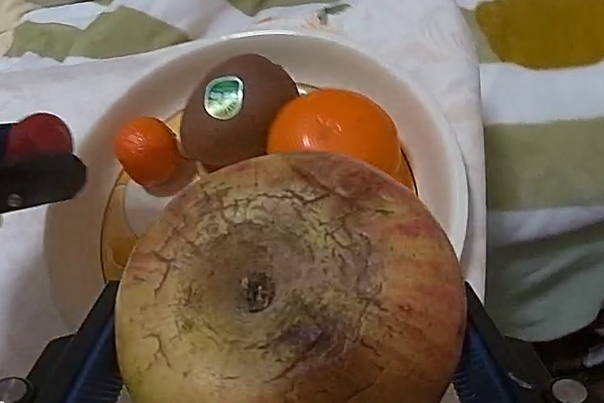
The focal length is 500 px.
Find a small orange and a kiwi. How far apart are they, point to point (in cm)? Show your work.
Small orange: pixel (326, 119), depth ≈ 21.1 cm
Kiwi: pixel (236, 101), depth ≈ 23.0 cm
Difference across the image ≈ 4.1 cm
Depth difference = 23.0 - 21.1 = 1.9 cm
Distance = √(difference across the image² + depth difference²) = √(4.1² + 1.9²) = 4.5 cm
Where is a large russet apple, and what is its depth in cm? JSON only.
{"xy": [291, 305], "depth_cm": 7.7}
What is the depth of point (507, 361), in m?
0.078
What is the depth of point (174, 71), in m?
0.274
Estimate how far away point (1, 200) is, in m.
0.146
